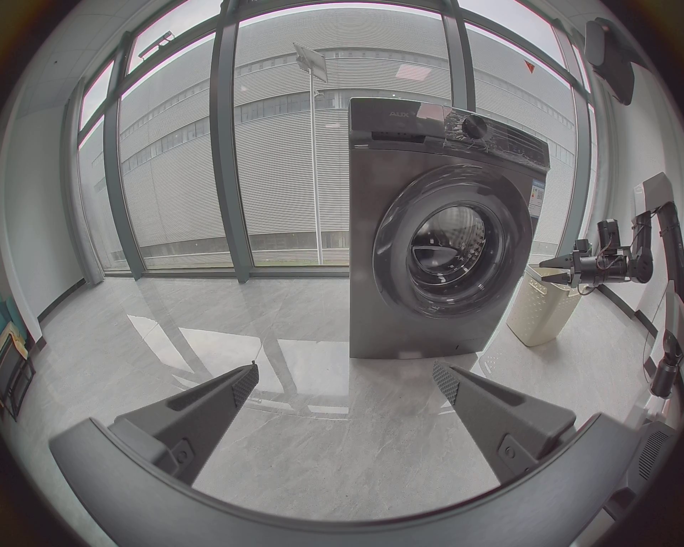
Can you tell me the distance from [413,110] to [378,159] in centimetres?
13.9

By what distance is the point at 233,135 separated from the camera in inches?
36.41

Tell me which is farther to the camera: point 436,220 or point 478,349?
point 478,349

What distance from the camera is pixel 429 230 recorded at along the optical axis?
0.491 metres

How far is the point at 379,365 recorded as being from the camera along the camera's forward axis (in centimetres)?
68.1

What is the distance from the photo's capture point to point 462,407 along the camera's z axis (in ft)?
0.204

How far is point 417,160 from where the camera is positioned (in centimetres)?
36.1

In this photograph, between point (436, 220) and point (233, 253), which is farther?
point (233, 253)

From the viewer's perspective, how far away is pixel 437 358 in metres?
0.683

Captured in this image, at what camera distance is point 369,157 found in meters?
0.370

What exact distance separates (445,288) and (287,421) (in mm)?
678

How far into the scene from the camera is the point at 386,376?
63.8 centimetres

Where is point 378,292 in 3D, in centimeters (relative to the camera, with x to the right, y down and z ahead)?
(10.9, 5.5, 52.1)

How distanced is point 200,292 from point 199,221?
1.800 feet

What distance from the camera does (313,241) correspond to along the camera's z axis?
4.207 feet

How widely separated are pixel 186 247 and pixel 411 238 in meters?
1.734

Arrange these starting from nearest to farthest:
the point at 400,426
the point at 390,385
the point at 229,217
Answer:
the point at 400,426 → the point at 390,385 → the point at 229,217

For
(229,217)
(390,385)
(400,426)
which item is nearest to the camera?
(400,426)

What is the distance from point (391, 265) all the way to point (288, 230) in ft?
3.134

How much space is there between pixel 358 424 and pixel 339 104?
1.507 m

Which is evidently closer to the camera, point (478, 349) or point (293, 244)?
point (478, 349)

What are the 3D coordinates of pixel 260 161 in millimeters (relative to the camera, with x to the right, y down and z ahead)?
(-509, -718, 1020)

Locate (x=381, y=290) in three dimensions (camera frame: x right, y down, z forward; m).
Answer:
(0.115, 0.050, 0.515)
